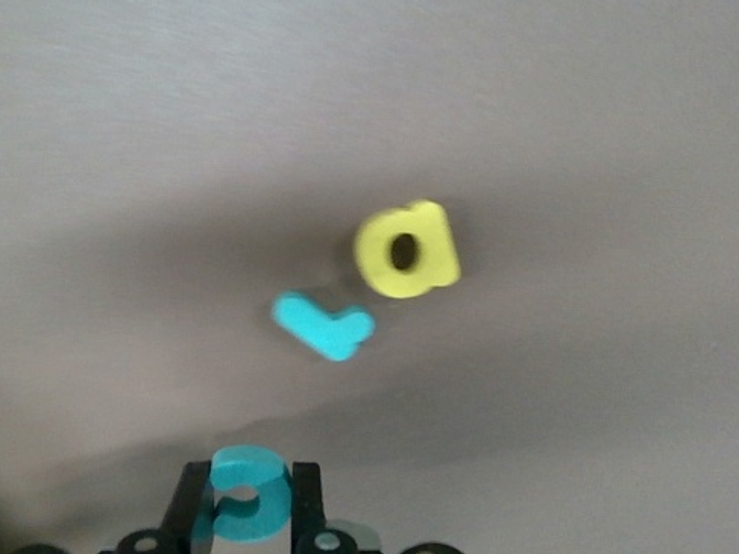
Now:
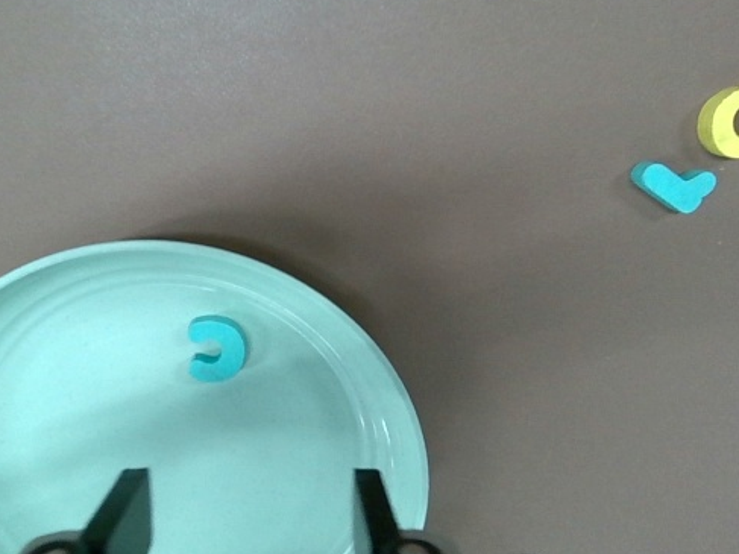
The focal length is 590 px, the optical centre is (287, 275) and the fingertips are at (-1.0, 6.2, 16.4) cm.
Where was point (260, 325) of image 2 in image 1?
out of view
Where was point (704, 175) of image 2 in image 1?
[358, 316]
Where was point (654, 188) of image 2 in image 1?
[295, 327]
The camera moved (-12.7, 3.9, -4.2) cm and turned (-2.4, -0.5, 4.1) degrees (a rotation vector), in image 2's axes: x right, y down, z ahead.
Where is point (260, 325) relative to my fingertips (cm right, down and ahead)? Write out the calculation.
Same point in image 1: out of view, so can't triangulate
Depth by eye ≈ 21.9 cm
Right of the camera = (x - centre x) × depth / focal length = (260 - 287) × 21.9 / 590 = -1.0 cm
Down from the camera = (y - centre y) × depth / focal length = (325 - 275) × 21.9 / 590 = 1.9 cm
Offset = (right, down, depth) - fingertips = (-1.0, 1.9, 21.9) - (-1.0, 6.2, 16.4) = (0.0, -4.3, 5.5) cm
Between the fingers? no
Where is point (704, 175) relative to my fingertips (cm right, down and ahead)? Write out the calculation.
Same point in image 1: (358, 316)
Lens distortion: small
With the camera's turn undone = (358, 316) rotated by (2.4, 0.5, -4.1) degrees = (365, 286)
Shift in x = 365 - 704 = -339 px
Pixels from centre = 365 - 287 = 78 px
Depth = (focal length × move right - pixels from centre × move ahead) / shift = (590 × (-12.7) - 78 × (-4.2)) / (-339) = (-7493 - (-327.6)) / (-339) = -7165.4 / (-339) = 21.1 cm
Right of the camera ≈ 15.1 cm
Down from the camera ≈ -3.6 cm
Offset = (right, down, depth) - fingertips = (15.1, -3.6, 21.1) - (-1.0, 6.2, 16.4) = (16.1, -9.8, 4.7) cm
Between the fingers? no
